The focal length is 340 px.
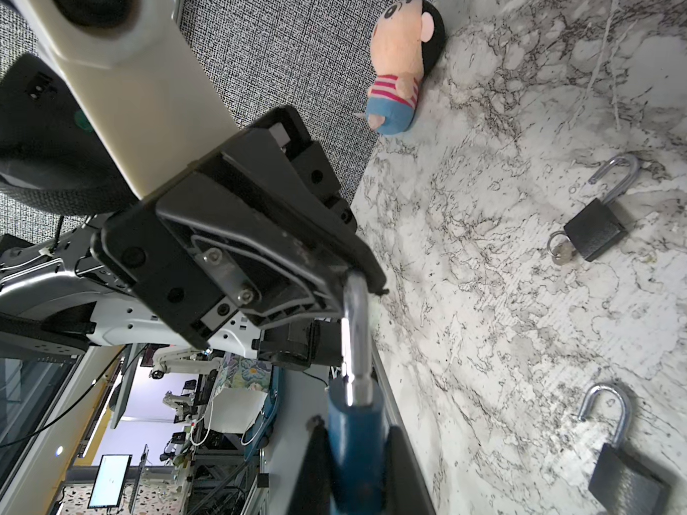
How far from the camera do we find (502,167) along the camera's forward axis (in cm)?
32.0

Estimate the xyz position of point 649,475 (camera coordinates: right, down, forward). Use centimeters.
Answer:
(15.9, 10.6, 16.4)

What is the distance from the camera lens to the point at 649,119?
20.5 cm

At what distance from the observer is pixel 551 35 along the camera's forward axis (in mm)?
298

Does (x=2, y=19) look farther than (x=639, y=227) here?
Yes

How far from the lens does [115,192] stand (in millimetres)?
188

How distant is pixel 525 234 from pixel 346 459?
0.859 feet

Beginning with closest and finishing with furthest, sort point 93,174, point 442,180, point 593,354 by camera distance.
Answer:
1. point 93,174
2. point 593,354
3. point 442,180

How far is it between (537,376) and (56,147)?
31.6 centimetres

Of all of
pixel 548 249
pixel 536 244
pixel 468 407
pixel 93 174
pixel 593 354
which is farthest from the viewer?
pixel 468 407

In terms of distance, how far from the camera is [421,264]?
41.3 cm

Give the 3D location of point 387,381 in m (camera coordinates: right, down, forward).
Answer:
(0.057, 0.147, 0.425)

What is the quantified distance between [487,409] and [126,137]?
295mm

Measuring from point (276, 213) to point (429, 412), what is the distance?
0.300 m

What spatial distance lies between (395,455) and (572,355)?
206mm

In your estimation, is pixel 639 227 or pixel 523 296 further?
pixel 523 296

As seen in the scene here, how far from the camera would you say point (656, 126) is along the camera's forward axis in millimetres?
200

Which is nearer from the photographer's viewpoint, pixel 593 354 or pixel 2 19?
pixel 593 354

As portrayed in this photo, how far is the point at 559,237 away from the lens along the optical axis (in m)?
0.247

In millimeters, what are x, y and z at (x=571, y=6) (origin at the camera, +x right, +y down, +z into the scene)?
(204, -209, 283)

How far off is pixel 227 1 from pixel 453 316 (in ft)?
1.950

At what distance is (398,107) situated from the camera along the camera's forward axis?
0.490 meters

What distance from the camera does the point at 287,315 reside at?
0.132 m
